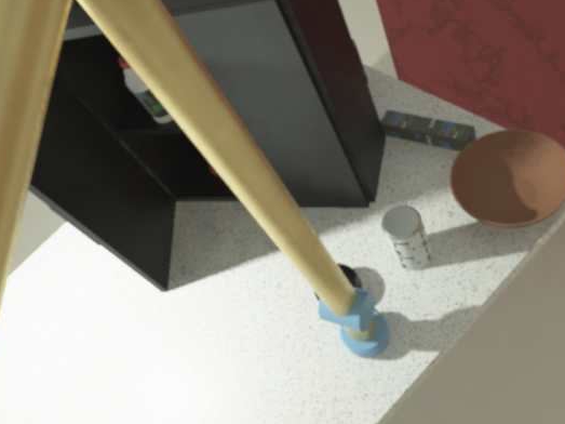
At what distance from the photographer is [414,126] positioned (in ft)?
3.642

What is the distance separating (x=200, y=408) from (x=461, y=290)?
0.506 m

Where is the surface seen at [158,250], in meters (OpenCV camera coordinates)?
(-0.263, 0.081, 1.164)

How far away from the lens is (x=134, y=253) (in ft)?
3.527

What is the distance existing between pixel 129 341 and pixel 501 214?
764mm

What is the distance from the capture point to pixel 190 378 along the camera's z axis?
3.426 feet

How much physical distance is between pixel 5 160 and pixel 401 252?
2.342 ft

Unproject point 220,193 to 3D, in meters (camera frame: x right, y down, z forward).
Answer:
(-0.138, -0.042, 1.235)

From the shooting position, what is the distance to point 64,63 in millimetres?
965

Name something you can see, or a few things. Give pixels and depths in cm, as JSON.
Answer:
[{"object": "box", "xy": [428, 130], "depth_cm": 109.2}, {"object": "can", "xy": [406, 237], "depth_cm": 90.0}, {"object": "bowl", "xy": [512, 179], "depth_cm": 101.5}]

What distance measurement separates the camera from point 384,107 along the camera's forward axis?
1216mm

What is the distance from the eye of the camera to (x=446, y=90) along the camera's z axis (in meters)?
1.825

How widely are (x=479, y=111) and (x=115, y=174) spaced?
1.215 meters

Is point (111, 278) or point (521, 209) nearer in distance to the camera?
point (521, 209)

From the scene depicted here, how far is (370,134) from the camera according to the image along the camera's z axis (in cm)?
105.8

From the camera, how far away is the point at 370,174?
3.481 ft

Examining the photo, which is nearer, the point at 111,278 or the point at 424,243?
the point at 424,243

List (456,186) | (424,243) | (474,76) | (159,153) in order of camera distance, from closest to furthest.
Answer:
(424,243) < (456,186) < (159,153) < (474,76)
